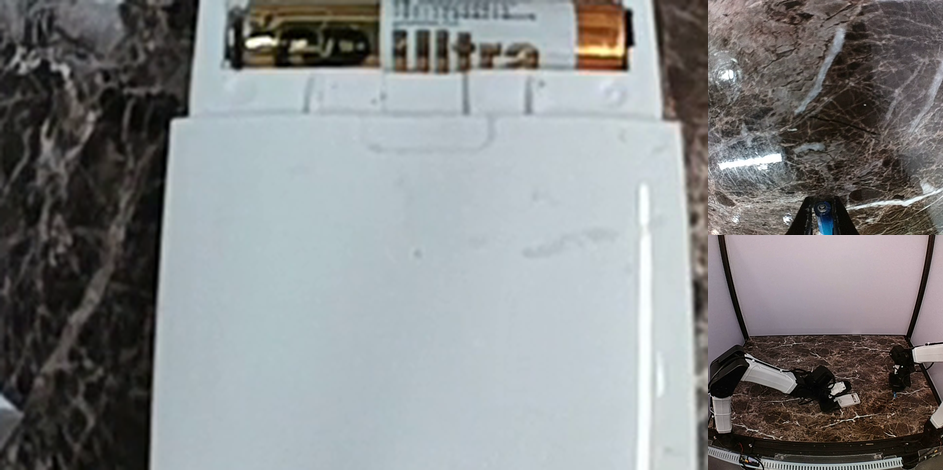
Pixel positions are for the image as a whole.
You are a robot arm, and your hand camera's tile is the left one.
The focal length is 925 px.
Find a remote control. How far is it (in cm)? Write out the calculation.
Position in the image: (418, 469)
Endpoints: (155, 365), (693, 365)
Size in pixels = 693 - 155 = 538 px
Real size ≈ 5.3 cm
Distance = focal length · real size / size in pixels = 925 · 5.3 / 538 = 9.1 cm
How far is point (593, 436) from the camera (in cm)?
8.5
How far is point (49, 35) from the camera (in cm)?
11.7
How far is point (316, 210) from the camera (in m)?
0.09
